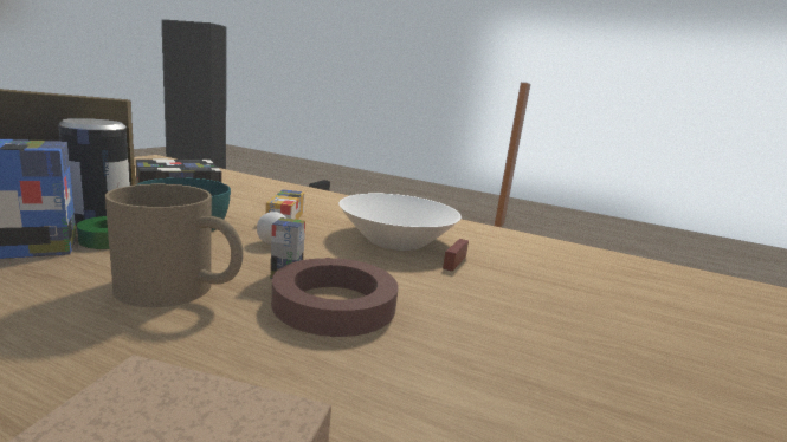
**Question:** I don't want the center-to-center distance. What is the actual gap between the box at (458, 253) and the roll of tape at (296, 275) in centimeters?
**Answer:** 10.6

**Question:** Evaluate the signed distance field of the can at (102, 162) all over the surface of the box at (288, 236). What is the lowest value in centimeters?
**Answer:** 22.3

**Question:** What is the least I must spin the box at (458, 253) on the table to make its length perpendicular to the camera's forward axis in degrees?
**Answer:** 66

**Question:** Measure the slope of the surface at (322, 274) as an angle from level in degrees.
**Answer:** 90

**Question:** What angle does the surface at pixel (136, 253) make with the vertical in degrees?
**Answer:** 0

